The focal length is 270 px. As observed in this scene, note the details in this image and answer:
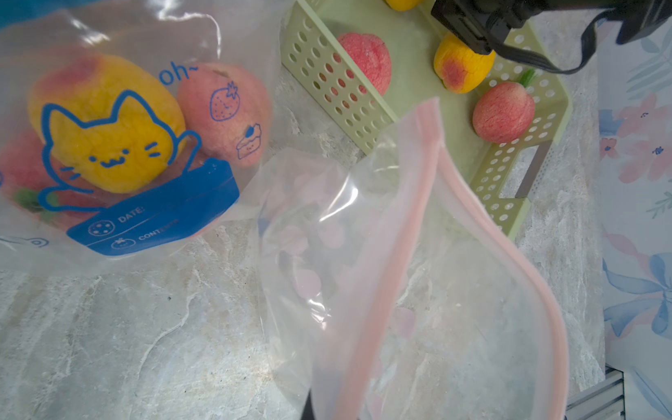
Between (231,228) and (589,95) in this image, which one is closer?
(231,228)

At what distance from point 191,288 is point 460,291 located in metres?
0.315

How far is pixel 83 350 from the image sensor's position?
0.638ft

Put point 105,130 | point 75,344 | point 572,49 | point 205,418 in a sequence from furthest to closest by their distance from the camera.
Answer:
point 572,49, point 205,418, point 75,344, point 105,130

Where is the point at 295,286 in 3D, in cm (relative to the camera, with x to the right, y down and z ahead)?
(-3.9, 6.9, 25.7)

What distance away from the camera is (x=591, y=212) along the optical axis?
0.500 meters

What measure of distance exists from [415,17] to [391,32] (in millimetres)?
45

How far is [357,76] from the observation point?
215 mm

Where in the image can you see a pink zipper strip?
[389,282]

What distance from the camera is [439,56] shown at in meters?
0.337

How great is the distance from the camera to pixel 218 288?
0.771 feet

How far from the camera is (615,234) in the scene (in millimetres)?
537

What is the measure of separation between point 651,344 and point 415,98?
0.605m

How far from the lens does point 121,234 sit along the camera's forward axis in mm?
159

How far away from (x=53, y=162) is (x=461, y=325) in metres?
0.402

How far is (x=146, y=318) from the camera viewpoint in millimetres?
212

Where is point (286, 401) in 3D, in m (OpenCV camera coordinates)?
(-0.048, 0.174, 0.254)

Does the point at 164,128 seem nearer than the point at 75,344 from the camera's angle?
Yes
